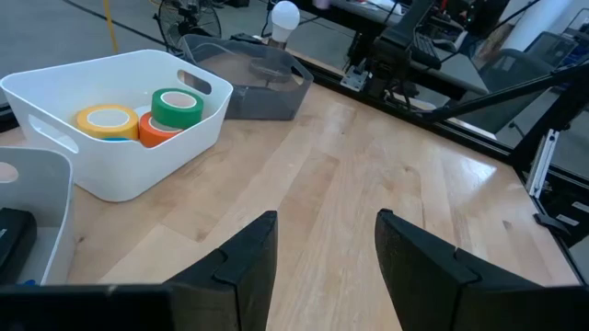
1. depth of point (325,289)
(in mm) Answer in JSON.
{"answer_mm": 283}
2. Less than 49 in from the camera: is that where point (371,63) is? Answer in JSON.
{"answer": true}
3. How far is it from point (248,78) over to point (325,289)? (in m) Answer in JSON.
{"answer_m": 0.457}
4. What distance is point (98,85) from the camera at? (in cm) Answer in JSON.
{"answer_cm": 35.0}
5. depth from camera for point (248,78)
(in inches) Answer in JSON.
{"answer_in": 23.8}
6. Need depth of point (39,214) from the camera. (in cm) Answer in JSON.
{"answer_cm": 23.8}
